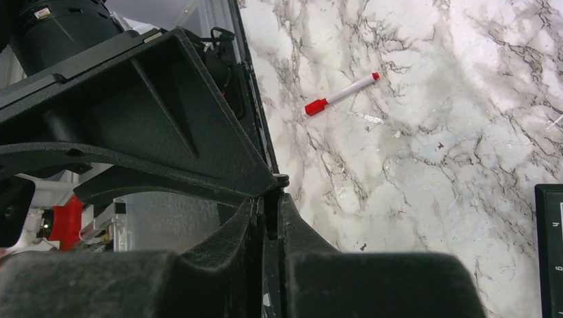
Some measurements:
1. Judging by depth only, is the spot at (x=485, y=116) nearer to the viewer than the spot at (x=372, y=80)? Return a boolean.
true
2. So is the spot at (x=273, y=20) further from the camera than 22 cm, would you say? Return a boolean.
true
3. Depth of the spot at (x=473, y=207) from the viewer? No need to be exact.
The camera sees the spot at (x=473, y=207) at a depth of 27 cm.
